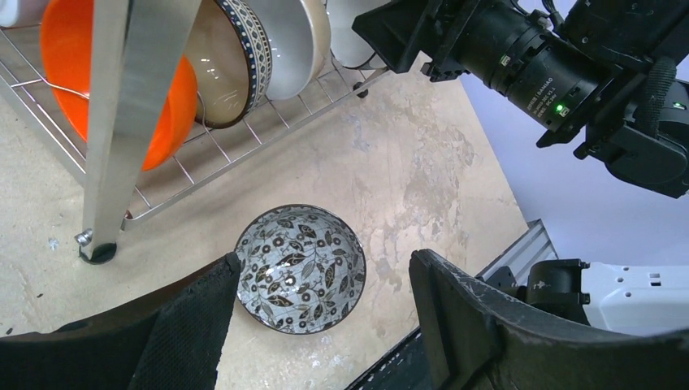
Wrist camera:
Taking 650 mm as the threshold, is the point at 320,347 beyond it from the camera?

No.

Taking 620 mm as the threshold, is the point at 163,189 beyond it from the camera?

No.

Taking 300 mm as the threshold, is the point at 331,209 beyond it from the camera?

Yes.

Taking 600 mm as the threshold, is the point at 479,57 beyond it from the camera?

No.

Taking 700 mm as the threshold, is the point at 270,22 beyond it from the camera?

No.

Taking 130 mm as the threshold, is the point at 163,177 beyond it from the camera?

Yes.

